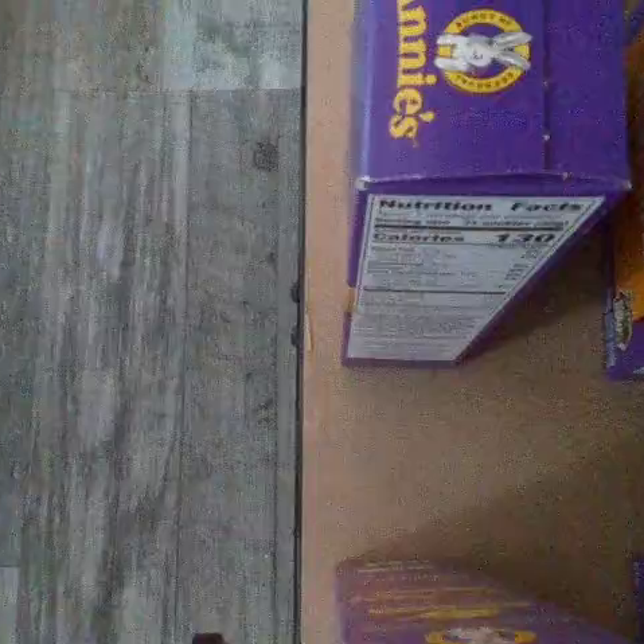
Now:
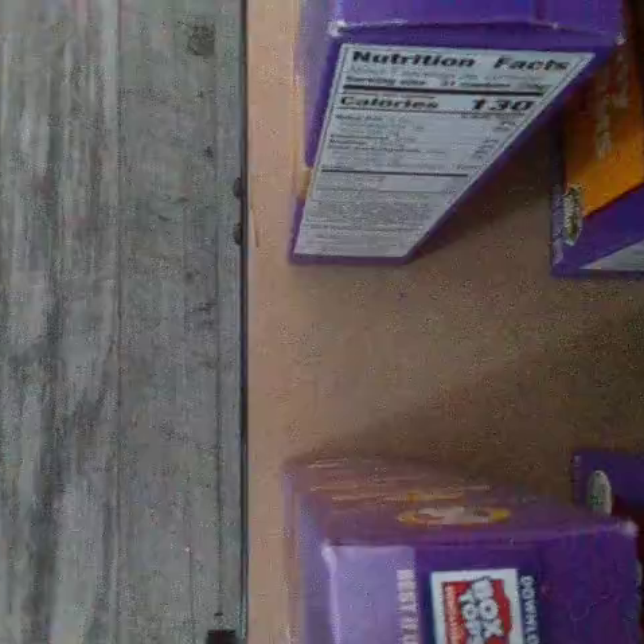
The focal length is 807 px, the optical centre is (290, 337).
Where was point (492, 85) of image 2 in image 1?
[513, 223]
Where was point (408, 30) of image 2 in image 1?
[427, 183]
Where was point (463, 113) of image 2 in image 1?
[489, 245]
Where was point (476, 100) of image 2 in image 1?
[500, 234]
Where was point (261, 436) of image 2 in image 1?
[315, 537]
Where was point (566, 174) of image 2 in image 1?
[615, 279]
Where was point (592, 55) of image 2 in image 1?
[602, 198]
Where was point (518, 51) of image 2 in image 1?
[532, 197]
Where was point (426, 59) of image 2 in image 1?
[447, 205]
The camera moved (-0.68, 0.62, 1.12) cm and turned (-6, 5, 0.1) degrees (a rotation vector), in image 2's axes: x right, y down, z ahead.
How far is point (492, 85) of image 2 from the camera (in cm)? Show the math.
Same point in image 1: (513, 223)
Lens distortion: small
Corrected for the turn = (513, 223) rotated by (6, -5, -0.1) degrees = (442, 138)
Parallax in y = 138 - 85 = 53 px
Pixels from centre = 138 - 337 = -199 px
Depth = (focal length * move down - pixels from centre * move ahead) / parallax = (807 * 0.62 - (-199) * 1.12) / 53 = (500.34 - (-222.88)) / 53 = 723.22 / 53 = 13.6 cm
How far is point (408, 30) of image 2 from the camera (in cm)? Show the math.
Same point in image 1: (427, 183)
Lens distortion: small
Corrected for the turn = (427, 183) rotated by (6, -5, -0.1) degrees = (358, 95)
Parallax in y = 95 - 30 = 65 px
Pixels from centre = 95 - 337 = -242 px
Depth = (focal length * move down - pixels from centre * move ahead) / parallax = (807 * 0.62 - (-242) * 1.12) / 65 = (500.34 - (-271.04)) / 65 = 771.38 / 65 = 11.9 cm
